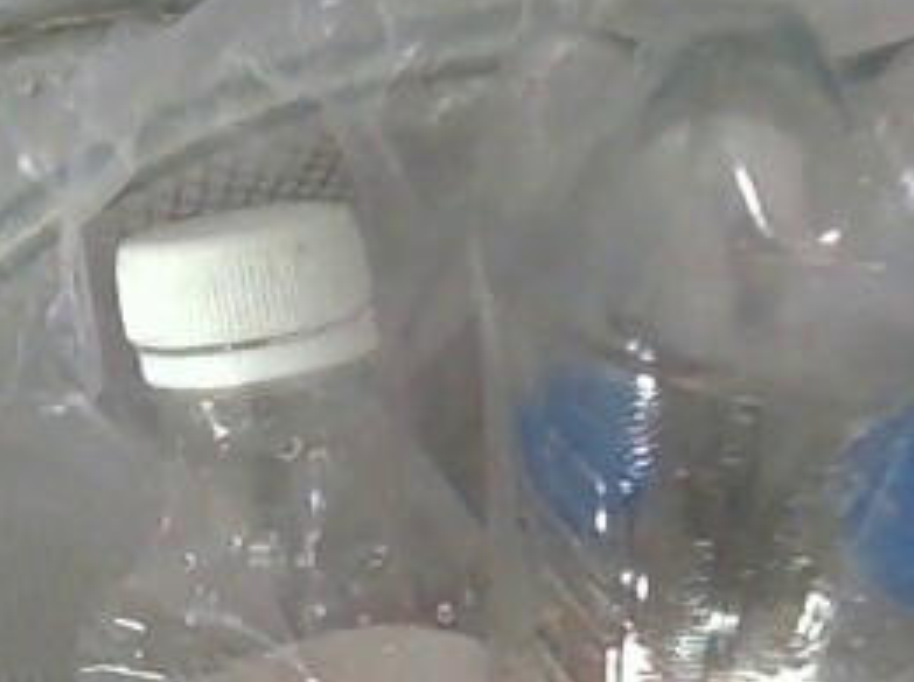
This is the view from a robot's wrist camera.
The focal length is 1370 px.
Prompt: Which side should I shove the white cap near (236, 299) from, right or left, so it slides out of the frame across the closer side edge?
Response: Right.

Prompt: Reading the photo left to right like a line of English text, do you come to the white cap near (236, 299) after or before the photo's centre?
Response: Before.

